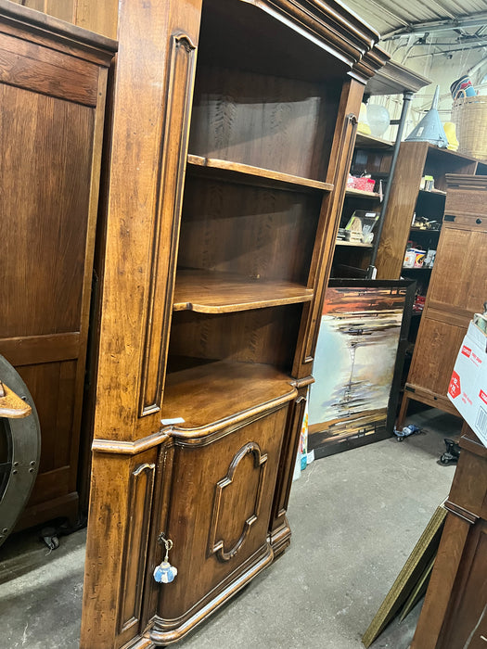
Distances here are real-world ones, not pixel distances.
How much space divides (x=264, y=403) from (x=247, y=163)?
0.86 metres

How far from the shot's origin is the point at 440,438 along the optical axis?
3.40 meters

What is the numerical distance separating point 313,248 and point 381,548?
1.41 m

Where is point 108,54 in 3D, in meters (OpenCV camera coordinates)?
(-0.46, -0.91, 1.55)

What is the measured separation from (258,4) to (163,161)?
1.57 ft

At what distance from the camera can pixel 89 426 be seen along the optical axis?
1880 mm

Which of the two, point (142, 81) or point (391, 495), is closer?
point (142, 81)

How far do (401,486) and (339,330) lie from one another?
0.97 m

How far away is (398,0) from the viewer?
3824 mm

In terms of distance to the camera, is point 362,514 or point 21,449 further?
point 362,514

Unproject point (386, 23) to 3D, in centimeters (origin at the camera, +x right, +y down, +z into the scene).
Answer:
(130, -274, 421)

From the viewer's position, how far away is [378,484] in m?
2.67

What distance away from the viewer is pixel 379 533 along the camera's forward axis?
7.30 feet

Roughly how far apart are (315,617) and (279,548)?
1.02 ft

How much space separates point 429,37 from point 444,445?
411 centimetres

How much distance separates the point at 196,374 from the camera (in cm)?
171

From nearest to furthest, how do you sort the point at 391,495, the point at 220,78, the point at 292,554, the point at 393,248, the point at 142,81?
1. the point at 142,81
2. the point at 220,78
3. the point at 292,554
4. the point at 391,495
5. the point at 393,248

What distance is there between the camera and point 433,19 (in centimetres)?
417

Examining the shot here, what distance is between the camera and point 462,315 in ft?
9.69

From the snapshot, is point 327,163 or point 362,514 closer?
point 327,163

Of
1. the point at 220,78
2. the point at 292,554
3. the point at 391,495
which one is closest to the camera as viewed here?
the point at 220,78

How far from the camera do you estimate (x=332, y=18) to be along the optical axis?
4.29ft

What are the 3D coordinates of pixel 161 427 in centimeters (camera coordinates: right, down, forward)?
(-23, 29, 130)
